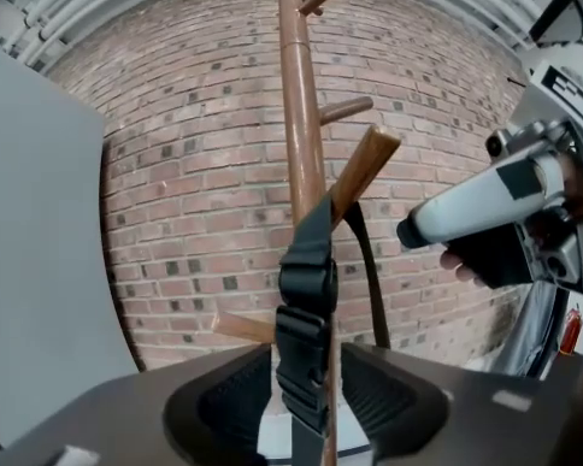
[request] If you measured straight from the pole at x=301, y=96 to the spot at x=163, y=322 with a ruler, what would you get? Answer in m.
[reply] The distance is about 0.686 m.
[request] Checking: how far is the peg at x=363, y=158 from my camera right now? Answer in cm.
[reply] The peg at x=363, y=158 sits about 9.7 cm away.
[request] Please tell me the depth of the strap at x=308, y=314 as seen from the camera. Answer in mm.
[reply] It's 108 mm away.
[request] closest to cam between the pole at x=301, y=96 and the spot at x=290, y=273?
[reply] The spot at x=290, y=273 is closer to the camera.
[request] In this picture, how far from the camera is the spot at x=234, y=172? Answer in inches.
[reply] About 19.3 in.
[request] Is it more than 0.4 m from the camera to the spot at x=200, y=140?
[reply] Yes.
